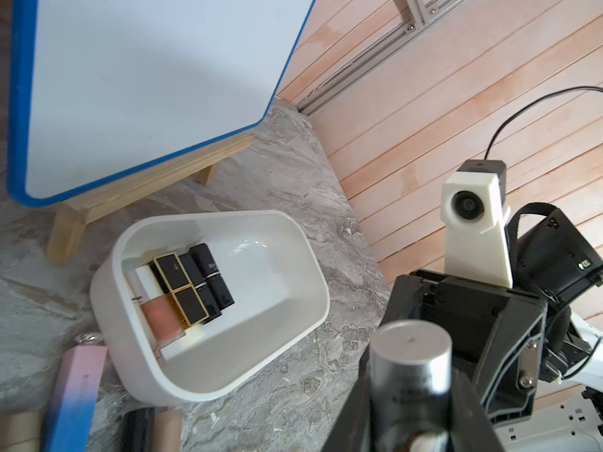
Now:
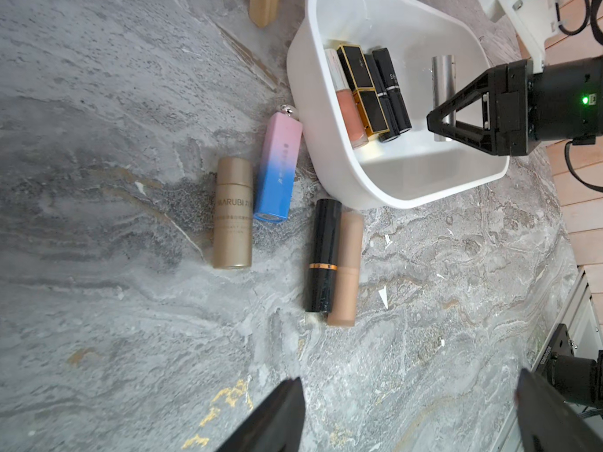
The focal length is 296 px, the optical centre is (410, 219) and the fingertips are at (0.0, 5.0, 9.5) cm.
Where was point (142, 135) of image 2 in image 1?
out of view
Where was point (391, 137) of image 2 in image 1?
[212, 318]
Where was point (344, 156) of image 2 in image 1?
[149, 374]
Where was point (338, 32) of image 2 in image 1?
[150, 246]
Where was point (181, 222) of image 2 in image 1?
out of view
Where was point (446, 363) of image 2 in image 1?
out of view
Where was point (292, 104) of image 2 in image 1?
[96, 326]
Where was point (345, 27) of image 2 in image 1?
[158, 241]
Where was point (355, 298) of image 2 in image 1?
out of view
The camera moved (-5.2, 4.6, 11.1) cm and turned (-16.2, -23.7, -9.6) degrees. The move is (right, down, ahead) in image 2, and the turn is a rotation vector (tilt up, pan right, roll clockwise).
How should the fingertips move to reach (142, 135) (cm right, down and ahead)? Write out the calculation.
In image 1: out of view, so can't triangulate
Depth ≈ 16.5 cm
Right of the camera ≈ -14.9 cm
Down from the camera ≈ -4.4 cm
From the fingertips = (right, down, depth) - fingertips = (-14.9, -4.4, 16.5) - (0.0, 5.0, 9.5) = (-14.9, -9.4, 7.0) cm
If I closed now, would that point be between the fingertips? no
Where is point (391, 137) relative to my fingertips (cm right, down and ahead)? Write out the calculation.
In image 1: (212, 318)
Lens distortion: small, but non-square pixels can throw off triangulation
Depth ≈ 27.8 cm
Right of the camera ≈ -1.8 cm
Down from the camera ≈ -7.2 cm
From the fingertips = (right, down, depth) - fingertips = (-1.8, -7.2, 27.8) - (0.0, 5.0, 9.5) = (-1.8, -12.2, 18.3) cm
If I closed now, would that point be between the fingertips? no
